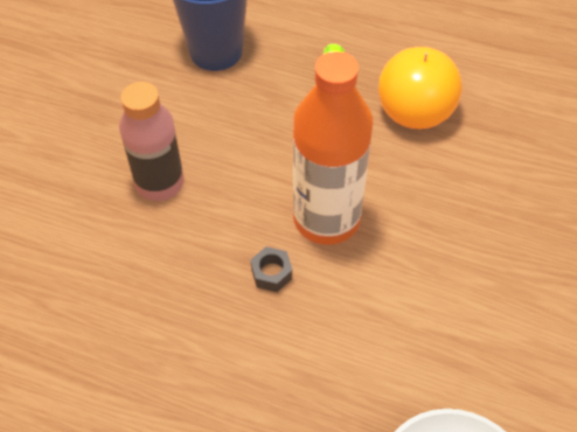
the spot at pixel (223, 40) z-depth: 0.775 metres.
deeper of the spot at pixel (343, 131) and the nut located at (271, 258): The nut located at (271, 258).
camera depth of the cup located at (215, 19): 0.745 metres.
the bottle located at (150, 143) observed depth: 0.657 metres.
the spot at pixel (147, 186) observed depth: 0.707 metres.
